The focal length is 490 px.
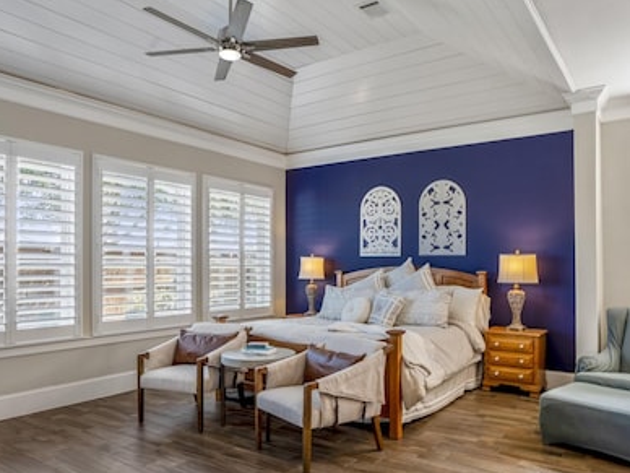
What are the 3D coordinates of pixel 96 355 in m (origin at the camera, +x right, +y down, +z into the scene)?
(-2.20, 1.22, 5.08)

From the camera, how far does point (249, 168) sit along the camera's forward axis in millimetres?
6858

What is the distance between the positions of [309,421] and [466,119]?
3996 mm

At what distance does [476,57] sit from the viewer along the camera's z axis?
478cm

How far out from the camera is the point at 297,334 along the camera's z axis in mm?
4359

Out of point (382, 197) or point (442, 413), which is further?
point (382, 197)

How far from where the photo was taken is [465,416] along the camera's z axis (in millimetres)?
4090

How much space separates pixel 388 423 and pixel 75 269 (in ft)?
11.0

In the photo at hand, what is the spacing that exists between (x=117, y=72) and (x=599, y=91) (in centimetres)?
456

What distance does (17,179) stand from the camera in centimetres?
463

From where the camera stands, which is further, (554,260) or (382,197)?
(382,197)

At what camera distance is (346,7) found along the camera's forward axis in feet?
15.1

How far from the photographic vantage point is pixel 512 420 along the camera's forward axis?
3.96 metres

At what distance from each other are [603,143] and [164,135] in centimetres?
470

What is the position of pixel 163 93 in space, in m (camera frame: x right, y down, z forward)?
(-1.58, -1.49, 5.48)

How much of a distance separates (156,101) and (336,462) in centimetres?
419

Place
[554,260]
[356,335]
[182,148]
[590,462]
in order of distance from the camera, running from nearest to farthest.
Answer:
[590,462], [356,335], [554,260], [182,148]

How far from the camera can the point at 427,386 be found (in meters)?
3.93

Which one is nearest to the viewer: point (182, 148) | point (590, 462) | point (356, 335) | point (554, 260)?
point (590, 462)

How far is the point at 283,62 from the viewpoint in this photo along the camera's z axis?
571 centimetres

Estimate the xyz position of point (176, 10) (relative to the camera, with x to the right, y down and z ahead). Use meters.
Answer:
(-1.20, -1.96, 4.60)

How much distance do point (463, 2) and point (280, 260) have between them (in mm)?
4589
